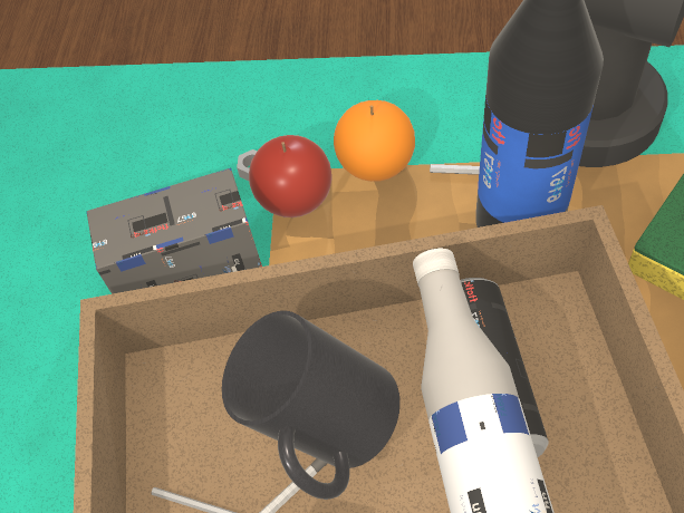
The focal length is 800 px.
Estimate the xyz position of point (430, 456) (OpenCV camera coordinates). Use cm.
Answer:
(6.4, 14.6, 58.1)

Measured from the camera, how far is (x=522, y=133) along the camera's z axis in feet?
1.81

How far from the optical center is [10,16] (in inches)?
92.57

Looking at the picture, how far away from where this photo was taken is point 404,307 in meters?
0.65

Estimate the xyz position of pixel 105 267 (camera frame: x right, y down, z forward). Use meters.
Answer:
(-0.182, 0.008, 0.616)

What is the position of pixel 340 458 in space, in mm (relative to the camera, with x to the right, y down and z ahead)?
(-1, 135, 533)

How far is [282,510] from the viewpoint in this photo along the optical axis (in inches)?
22.42

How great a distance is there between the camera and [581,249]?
24.80 inches

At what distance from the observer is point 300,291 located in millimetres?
616

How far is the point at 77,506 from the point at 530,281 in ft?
1.25

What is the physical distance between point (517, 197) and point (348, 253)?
137 mm

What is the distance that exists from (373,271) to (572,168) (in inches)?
6.65

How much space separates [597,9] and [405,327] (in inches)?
11.20

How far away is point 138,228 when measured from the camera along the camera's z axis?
2.074 feet

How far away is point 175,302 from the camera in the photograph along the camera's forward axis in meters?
0.60

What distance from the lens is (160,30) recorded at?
225.6cm
